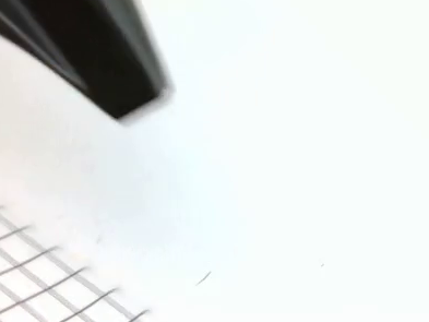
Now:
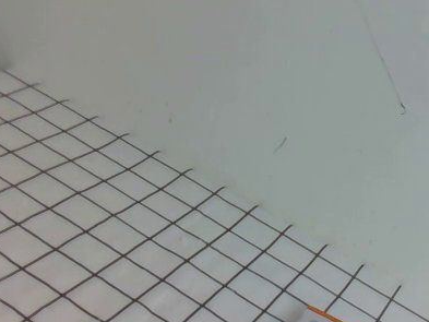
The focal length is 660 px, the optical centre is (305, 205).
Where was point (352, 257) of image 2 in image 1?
out of view
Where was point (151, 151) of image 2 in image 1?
[72, 271]
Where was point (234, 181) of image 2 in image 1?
[152, 309]
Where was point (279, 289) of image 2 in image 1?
out of view
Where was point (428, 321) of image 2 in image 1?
out of view
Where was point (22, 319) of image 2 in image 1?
out of view
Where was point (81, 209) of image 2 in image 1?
out of view
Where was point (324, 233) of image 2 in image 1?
out of view
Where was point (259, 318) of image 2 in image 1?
out of view
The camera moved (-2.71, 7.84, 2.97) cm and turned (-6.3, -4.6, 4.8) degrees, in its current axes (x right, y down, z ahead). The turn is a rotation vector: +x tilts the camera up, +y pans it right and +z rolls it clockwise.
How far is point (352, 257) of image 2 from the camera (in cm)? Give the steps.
Match in image 1: out of view, so can't triangulate
Depth by eye ≈ 76.1 cm
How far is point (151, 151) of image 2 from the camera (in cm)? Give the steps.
Match in image 1: (72, 271)
Lens distortion: small
With the camera's turn undone = (72, 271) rotated by (6.3, 4.6, -4.8) degrees = (134, 214)
Parallax in y = 214 − 151 = 63 px
Pixels from centre = 214 − 205 = 9 px
Depth = (focal length × move down − pixels from centre × move ahead) / parallax = (660 × 7.84 − 9 × 2.97) / 63 = (5174.4 − 26.73) / 63 = 5147.67 / 63 = 81.7 cm
